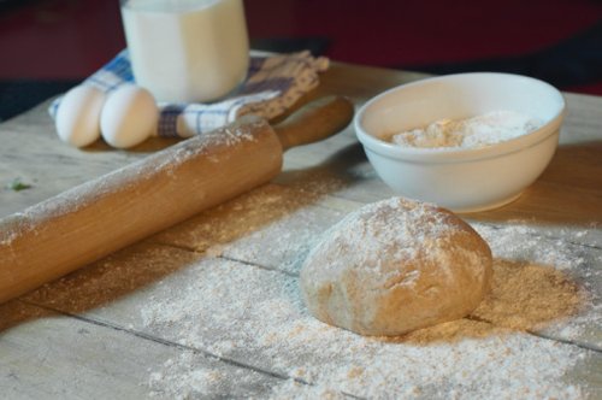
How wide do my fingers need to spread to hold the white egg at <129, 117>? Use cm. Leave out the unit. 5.0
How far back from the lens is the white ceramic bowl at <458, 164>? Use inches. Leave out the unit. 39.2
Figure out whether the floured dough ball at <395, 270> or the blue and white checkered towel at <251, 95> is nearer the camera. floured dough ball
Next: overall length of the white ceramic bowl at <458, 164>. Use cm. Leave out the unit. 14.7
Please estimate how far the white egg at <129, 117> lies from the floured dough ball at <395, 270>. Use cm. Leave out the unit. 37.7
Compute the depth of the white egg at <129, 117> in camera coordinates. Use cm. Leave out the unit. 118.3
